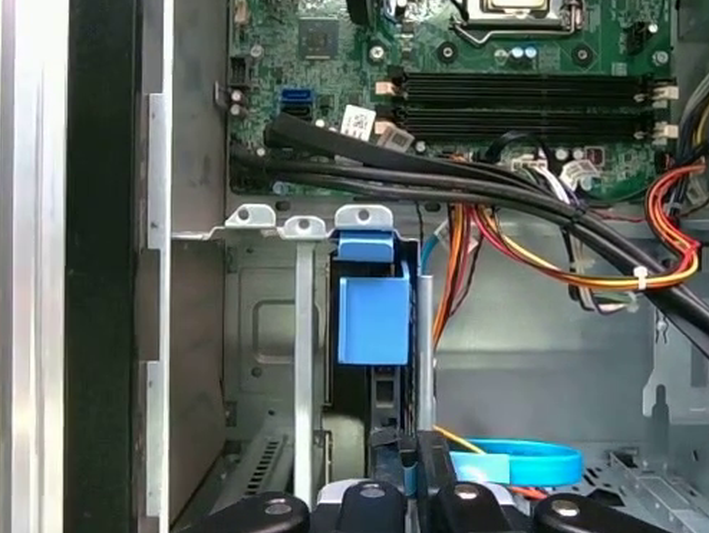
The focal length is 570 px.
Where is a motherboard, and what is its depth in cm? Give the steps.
Position in the image: (424, 15)
Edge pixels: (231, 36), (670, 36)
Apparent size = 670 - 231 = 439 px
True size ≈ 24.7 cm
Distance from the camera = focal length * true size / apparent size = 570 * 24.7 / 439 = 32.1 cm
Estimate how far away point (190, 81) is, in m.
0.257
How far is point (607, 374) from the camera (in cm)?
33.1
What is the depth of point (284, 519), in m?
0.100
